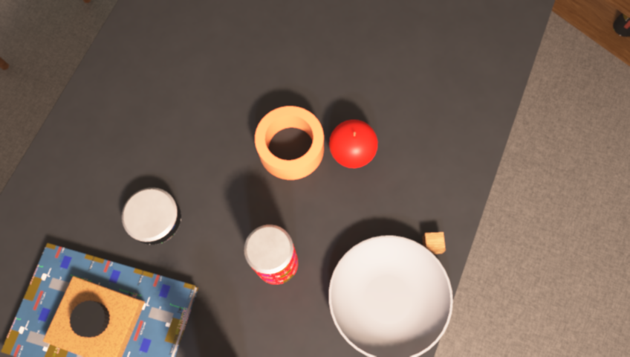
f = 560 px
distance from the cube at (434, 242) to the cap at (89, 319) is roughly 507mm
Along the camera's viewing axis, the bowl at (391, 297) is 834mm out.
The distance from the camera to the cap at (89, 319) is 778mm.
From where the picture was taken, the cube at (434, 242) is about 834mm away.
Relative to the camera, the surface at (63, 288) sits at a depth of 835mm.
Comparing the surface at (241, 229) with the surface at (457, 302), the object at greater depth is the surface at (457, 302).
